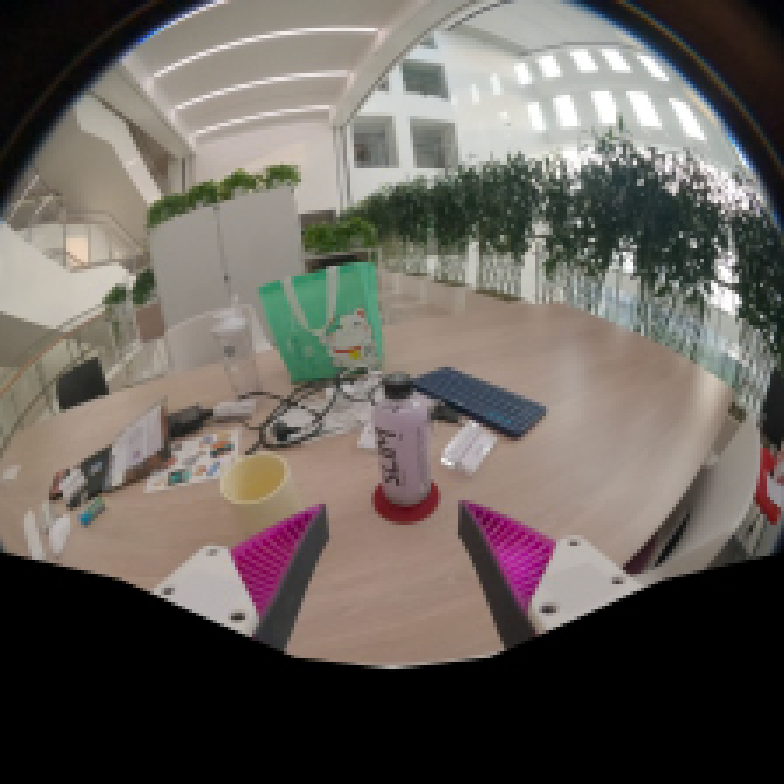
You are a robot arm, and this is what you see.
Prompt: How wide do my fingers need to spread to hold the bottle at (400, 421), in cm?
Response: Something like 5.9 cm.

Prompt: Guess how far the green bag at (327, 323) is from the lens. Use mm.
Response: Roughly 666 mm from the viewpoint.

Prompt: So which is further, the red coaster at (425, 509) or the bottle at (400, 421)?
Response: The red coaster is further.

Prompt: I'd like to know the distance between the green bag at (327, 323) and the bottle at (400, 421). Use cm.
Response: That's roughly 42.0 cm.

